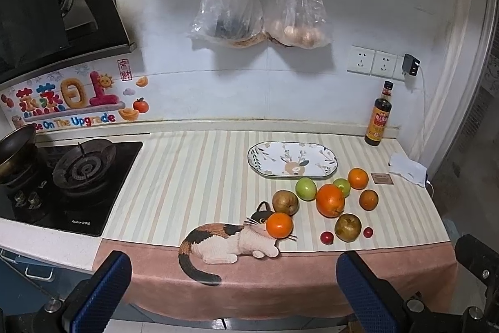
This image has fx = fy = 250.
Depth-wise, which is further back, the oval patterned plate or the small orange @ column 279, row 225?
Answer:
The oval patterned plate.
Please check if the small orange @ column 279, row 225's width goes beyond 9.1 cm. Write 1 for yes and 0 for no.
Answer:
0
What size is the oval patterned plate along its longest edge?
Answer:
~27.9 cm.
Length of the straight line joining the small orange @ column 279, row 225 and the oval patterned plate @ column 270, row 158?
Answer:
~26.7 cm.
